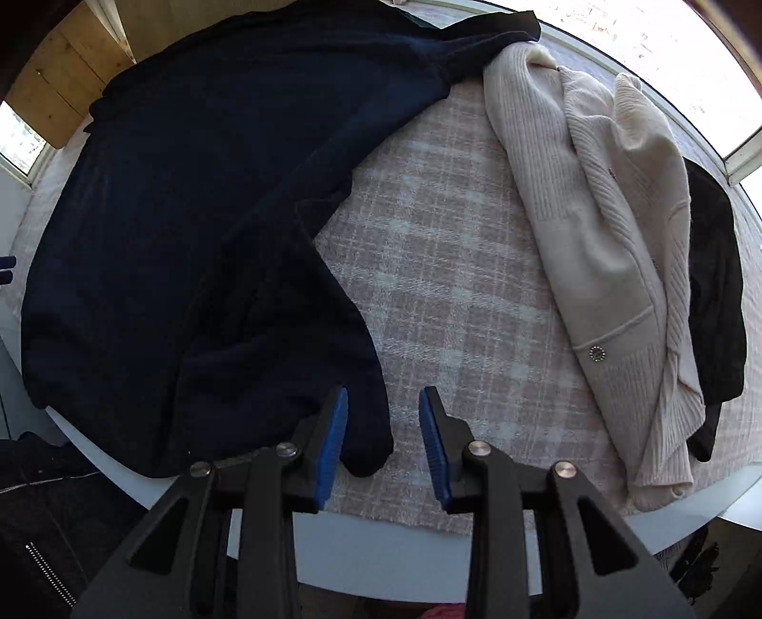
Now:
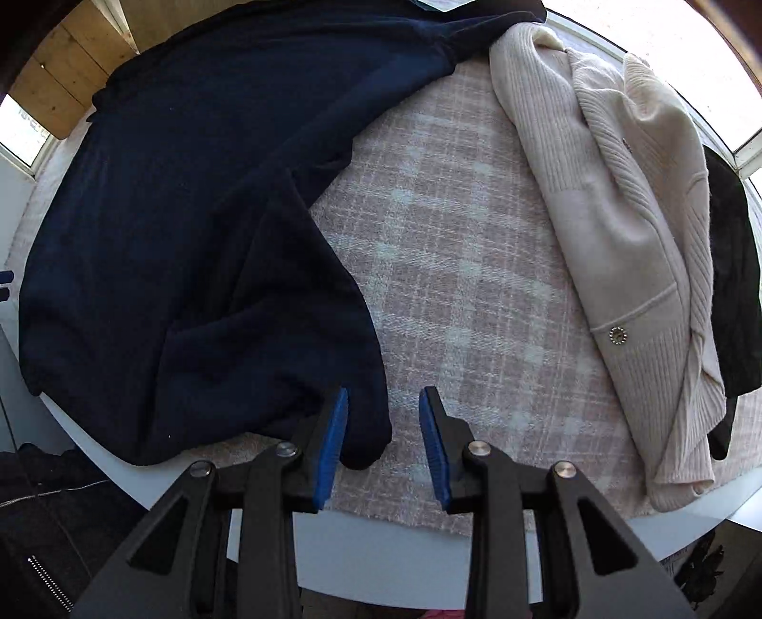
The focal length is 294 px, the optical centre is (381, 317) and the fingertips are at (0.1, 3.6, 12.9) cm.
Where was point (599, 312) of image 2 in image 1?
[580, 332]
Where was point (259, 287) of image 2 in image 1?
[269, 315]
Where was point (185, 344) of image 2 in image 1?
[201, 367]
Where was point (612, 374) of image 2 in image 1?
[592, 387]
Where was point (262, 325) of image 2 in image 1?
[275, 350]
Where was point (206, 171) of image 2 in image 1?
[213, 199]
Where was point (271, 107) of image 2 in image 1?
[274, 135]
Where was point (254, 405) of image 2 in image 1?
[267, 423]
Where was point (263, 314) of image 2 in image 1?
[273, 339]
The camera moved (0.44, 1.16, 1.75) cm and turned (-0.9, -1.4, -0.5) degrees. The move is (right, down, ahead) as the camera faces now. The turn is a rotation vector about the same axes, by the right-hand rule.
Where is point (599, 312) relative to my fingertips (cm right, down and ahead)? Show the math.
Same point in image 1: (580, 332)
Lens distortion: too large to triangulate
Depth by eye ~ 13.7 cm
Right of the camera ~ 12.7 cm
Down from the camera ~ -0.3 cm
From the fingertips = (right, down, depth) - fingertips = (12.7, -0.3, 13.7) - (0.1, 3.6, 12.9) = (12.6, -3.9, 0.8) cm
Would the fingertips close on that exact spot? no
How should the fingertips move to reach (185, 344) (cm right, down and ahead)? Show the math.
Same point in image 1: (201, 367)
Lens distortion: too large to triangulate
Depth by eye ~ 13.6 cm
Right of the camera ~ -10.9 cm
Down from the camera ~ 1.5 cm
From the fingertips = (right, down, depth) - fingertips = (-10.9, 1.5, 13.6) - (0.1, 3.6, 12.9) = (-11.0, -2.1, 0.7) cm
Would the fingertips close on that exact spot? no
